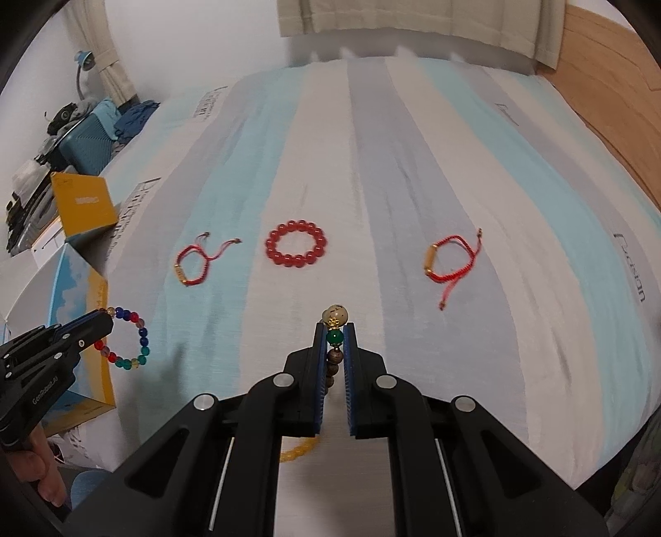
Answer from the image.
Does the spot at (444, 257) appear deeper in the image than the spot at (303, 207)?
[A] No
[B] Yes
[A]
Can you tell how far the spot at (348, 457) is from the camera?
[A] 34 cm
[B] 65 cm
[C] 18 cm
[C]
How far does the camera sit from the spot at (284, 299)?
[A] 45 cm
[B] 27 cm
[B]
